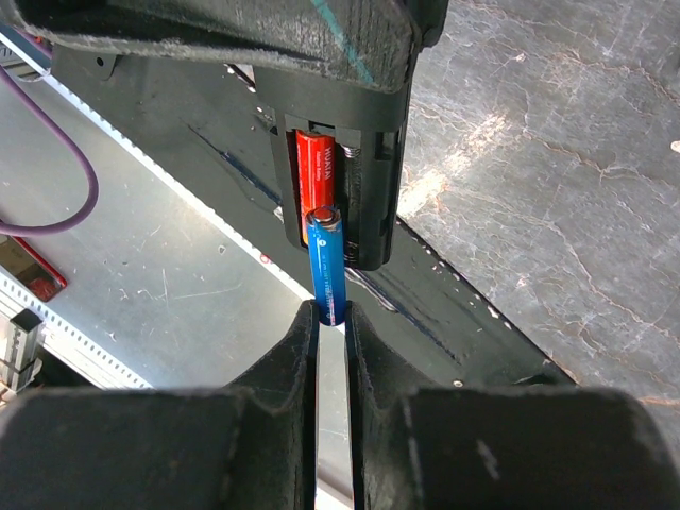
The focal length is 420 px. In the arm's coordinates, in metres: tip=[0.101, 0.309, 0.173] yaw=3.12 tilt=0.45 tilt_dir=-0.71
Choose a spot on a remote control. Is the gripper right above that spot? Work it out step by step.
Remote control: at (377, 197)
Where the gripper would land: (417, 152)
Offset right in the image ~ 0.016 m, ignoring height (the point only appears left of the landing spot because of the viewpoint)
Offset up in the image ~ 0.048 m, ignoring height (the point only appears below the landing spot because of the viewpoint)
Image right, in the arm's axes = (cos(yaw), sin(yaw)) = (cos(3.12), sin(3.12)) = (-1.000, 0.022)
Image up, in the arm's axes = (-sin(yaw), cos(yaw)) = (-0.022, -1.000)
Move = offset right * image right + offset up * image up = 0.016 * (-1.000, 0.022) + 0.048 * (-0.022, -1.000) = (-0.017, -0.048) m
Target = tip + move = (0.101, 0.309) + (-0.017, -0.048) = (0.084, 0.261) m
Distance to move = sqrt((-0.017)**2 + (-0.048)**2) = 0.051 m
Lined up (within 0.02 m)? 0.051 >= 0.02, so no
